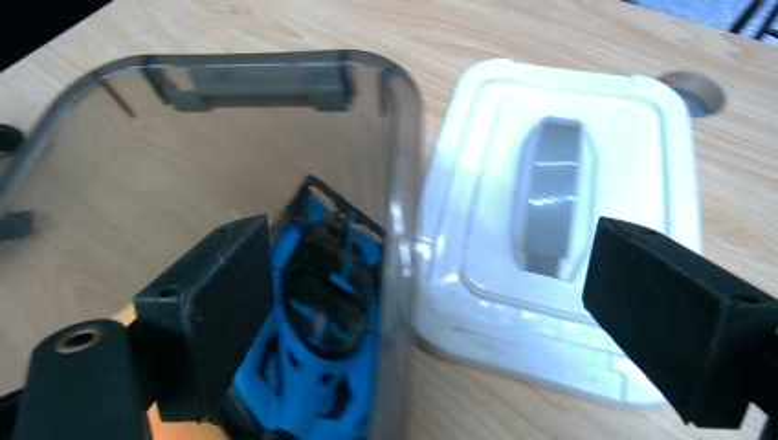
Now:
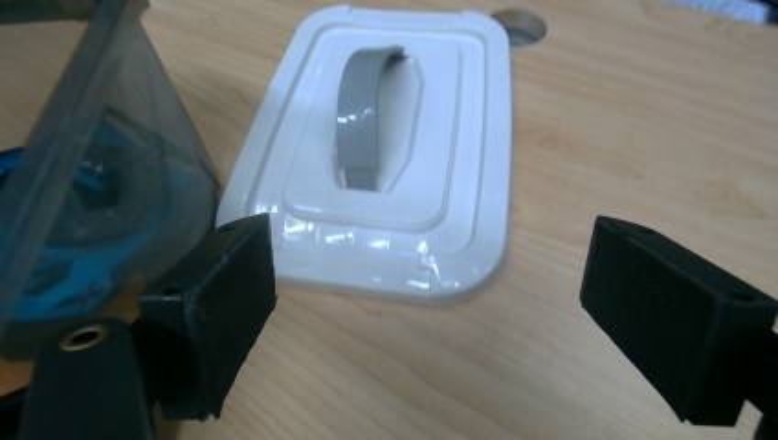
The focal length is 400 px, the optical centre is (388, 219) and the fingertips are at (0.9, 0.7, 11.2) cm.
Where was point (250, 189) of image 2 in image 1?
[430, 260]
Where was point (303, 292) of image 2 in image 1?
[487, 375]
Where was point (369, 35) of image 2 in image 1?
[535, 95]
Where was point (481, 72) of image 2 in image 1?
[659, 148]
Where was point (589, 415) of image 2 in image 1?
out of view
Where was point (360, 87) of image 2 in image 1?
[554, 165]
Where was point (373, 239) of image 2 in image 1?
[557, 329]
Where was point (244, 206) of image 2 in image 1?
[426, 276]
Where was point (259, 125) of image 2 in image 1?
[432, 188]
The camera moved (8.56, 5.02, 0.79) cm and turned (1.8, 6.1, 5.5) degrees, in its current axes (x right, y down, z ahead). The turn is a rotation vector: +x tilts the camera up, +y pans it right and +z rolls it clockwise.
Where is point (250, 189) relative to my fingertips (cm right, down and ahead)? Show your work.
In image 1: (430, 260)
Lens distortion: small
With the camera's turn undone = (430, 260) rotated by (-1.8, -6.1, -5.5) degrees = (392, 270)
Disparity in x = 392 - 250 = 142 px
Pixels from centre = 392 - 388 = 4 px
Depth = (focal length * move right - pixels from centre * move ahead) / disparity = (400 * 8.56 - 4 * 0.79) / 142 = (3424 - 3.16) / 142 = 3420.84 / 142 = 24.1 cm
Right of the camera = (x - centre x) * depth / focal length = (250 - 388) * 24.1 / 400 = -8.3 cm
Down from the camera = (y - centre y) * depth / focal length = (189 - 219) * 24.1 / 400 = -1.8 cm
Offset = (right, down, depth) - fingertips = (-8.3, -1.8, 24.1) - (0.9, 0.7, 11.2) = (-9.2, -2.5, 12.9) cm
Would closing now pinch that exact spot? no
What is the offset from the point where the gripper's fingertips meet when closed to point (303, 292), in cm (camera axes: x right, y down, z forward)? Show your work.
In image 1: (487, 375)
Lens distortion: small
With the camera's turn undone = (487, 375) rotated by (-1.8, -6.1, -5.5) degrees = (459, 378)
Disparity in x = 459 - 303 = 156 px
Pixels from centre = 459 - 388 = 71 px
Depth = (focal length * move right - pixels from centre * move ahead) / disparity = (400 * 8.56 - 71 * 0.79) / 156 = (3424 - 56.09) / 156 = 3367.91 / 156 = 21.6 cm
Right of the camera = (x - centre x) * depth / focal length = (303 - 388) * 21.6 / 400 = -4.6 cm
Down from the camera = (y - centre y) * depth / focal length = (292 - 219) * 21.6 / 400 = 3.9 cm
Offset = (right, down, depth) - fingertips = (-4.6, 3.9, 21.6) - (0.9, 0.7, 11.2) = (-5.5, 3.2, 10.4) cm
Would closing now pinch that exact spot? no
